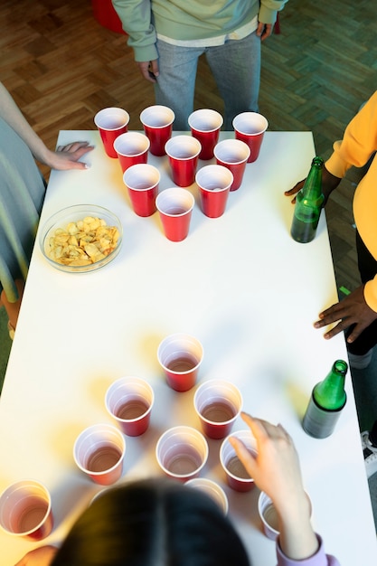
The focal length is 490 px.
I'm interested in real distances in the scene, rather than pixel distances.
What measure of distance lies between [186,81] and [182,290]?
3.11 feet

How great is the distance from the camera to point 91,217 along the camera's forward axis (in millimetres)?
1212

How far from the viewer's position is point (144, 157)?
4.26ft

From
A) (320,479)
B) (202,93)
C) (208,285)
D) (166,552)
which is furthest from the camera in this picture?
(202,93)

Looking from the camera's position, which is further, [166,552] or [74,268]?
[74,268]

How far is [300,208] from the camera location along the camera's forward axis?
3.82 ft

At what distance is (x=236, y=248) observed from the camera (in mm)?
1192

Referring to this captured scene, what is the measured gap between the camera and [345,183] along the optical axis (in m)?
2.31

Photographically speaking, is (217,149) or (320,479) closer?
(320,479)

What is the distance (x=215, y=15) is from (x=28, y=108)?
60.6 inches

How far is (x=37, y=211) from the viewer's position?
1.33 metres

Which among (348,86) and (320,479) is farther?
(348,86)

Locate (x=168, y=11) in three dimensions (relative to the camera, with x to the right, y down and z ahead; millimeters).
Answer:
(-62, -854, 1533)

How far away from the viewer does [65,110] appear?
270 cm

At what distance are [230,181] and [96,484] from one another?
76 centimetres

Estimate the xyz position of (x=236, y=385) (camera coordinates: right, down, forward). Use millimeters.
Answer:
(95, 204, 971)

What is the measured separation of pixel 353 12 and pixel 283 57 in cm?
72

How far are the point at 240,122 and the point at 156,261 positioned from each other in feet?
1.56

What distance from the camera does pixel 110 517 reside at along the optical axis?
1.90 feet

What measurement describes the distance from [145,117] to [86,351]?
0.69 m

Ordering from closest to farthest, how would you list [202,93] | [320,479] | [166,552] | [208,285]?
[166,552] → [320,479] → [208,285] → [202,93]

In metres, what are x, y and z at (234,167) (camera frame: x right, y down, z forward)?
(0.12, -0.29, 1.24)

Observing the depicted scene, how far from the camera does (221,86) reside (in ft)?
6.07
